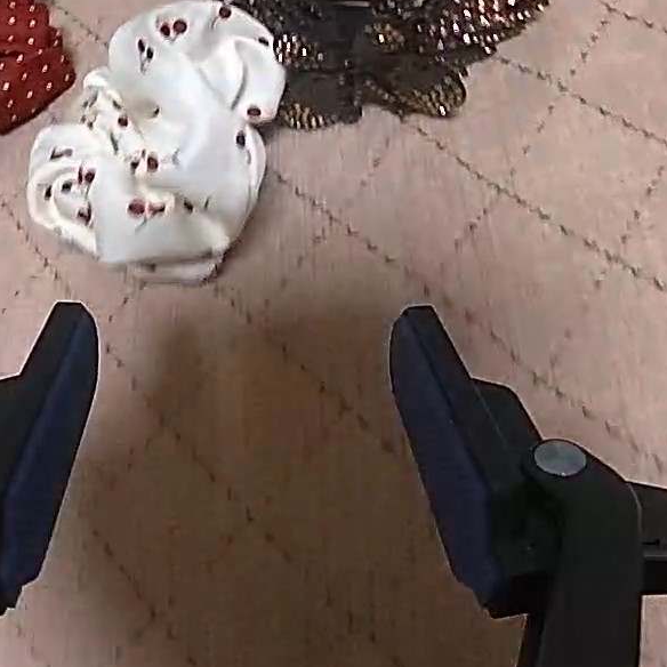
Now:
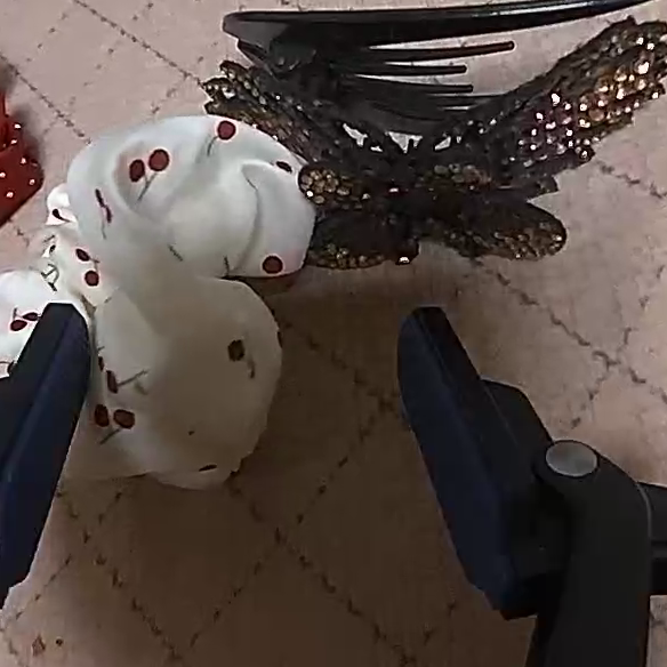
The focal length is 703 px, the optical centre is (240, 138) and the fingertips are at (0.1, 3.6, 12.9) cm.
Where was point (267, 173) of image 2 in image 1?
[251, 47]
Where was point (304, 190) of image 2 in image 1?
[277, 56]
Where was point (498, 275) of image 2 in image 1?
[419, 129]
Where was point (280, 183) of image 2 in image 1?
[260, 54]
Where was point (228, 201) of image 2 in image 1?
[224, 63]
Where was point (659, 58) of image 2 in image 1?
out of view
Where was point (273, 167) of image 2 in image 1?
[256, 42]
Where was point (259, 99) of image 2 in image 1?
out of view
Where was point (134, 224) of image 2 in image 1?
[160, 70]
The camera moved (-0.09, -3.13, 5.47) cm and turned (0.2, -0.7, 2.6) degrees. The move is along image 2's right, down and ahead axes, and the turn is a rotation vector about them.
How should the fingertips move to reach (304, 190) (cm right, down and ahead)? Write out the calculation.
Match in image 1: (277, 56)
Lens distortion: small
Without the rotation = (277, 56) rotated by (-0.2, 0.7, -2.6) degrees = (282, 57)
Shift in y = 57 - 190 = -133 px
Pixels from centre = 57 - 138 = -81 px
Depth = (focal length × move down - pixels from centre × move ahead) / shift = (703 × (-3.13) - (-81) × 5.47) / (-133) = (-2200.39 - (-443.07)) / (-133) = -1757.32 / (-133) = 13.2 cm
Right of the camera = (x - centre x) × depth / focal length = (304 - 240) × 13.2 / 703 = 1.2 cm
Down from the camera = (y - centre y) × depth / focal length = (190 - 138) × 13.2 / 703 = 1.0 cm
From the fingertips = (right, down, depth) - fingertips = (1.2, 1.0, 13.2) - (0.1, 3.6, 12.9) = (1.1, -2.6, 0.3) cm
Between the fingers? no
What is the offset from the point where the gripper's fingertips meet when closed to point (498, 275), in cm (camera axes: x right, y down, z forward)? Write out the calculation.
Match in image 1: (419, 129)
Lens distortion: significant, but it mostly cancels in the depth
Without the rotation = (419, 129) rotated by (-0.2, 0.7, -2.6) degrees = (428, 123)
Shift in y = 123 - 275 = -152 px
Pixels from centre = 123 - 138 = -15 px
Depth = (focal length × move down - pixels from centre × move ahead) / shift = (703 × (-3.13) - (-15) × 5.47) / (-152) = (-2200.39 - (-82.05)) / (-152) = -2118.34 / (-152) = 13.9 cm
Right of the camera ≈ 5.4 cm
Down from the camera ≈ 2.9 cm
From the fingertips = (right, down, depth) - fingertips = (5.4, 2.9, 13.9) - (0.1, 3.6, 12.9) = (5.3, -0.7, 1.0) cm
Between the fingers? no
